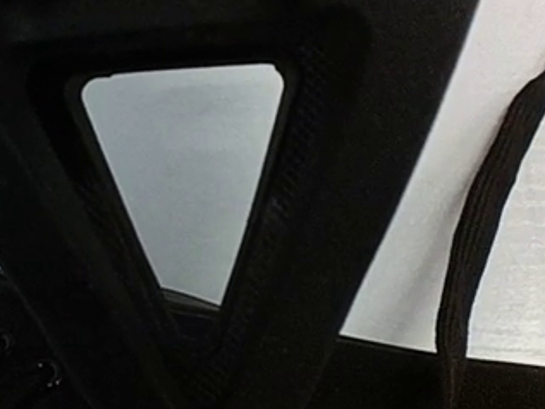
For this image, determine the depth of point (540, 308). It's about 15 centimeters away.
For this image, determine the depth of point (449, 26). It's about 5 centimeters away.
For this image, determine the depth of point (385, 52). It's about 5 centimeters away.
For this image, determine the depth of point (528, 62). It's about 18 centimeters away.
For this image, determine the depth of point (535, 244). It's about 16 centimeters away.
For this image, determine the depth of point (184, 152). It's about 19 centimeters away.
